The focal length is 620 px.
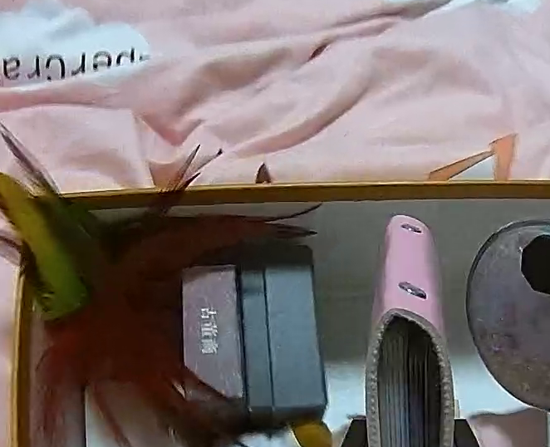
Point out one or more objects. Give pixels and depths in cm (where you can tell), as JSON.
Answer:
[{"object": "round compact mirror", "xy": [548, 320]}, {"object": "feather toy", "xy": [102, 299], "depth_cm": 25.9}, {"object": "dark rectangular case", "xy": [253, 332], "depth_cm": 26.0}]

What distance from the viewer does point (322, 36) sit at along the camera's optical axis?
463 millimetres

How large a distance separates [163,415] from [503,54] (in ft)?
1.329

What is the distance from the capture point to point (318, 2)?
0.495 meters

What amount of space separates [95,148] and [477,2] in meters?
0.385

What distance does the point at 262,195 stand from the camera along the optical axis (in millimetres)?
252

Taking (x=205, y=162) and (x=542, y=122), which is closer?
(x=205, y=162)

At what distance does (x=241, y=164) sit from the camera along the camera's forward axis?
0.405 meters

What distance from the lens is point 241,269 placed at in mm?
270

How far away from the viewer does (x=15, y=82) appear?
43.0cm

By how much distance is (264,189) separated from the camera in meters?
0.250

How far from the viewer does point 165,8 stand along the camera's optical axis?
1.547ft

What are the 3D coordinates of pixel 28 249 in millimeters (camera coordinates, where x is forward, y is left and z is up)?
(240, 102, -8)

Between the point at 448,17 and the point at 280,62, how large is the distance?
6.77 inches

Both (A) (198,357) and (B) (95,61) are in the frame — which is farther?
(B) (95,61)

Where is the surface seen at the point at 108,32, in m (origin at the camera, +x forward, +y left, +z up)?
(0.453, 0.133, 0.147)

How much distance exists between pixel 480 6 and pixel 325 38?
186 millimetres
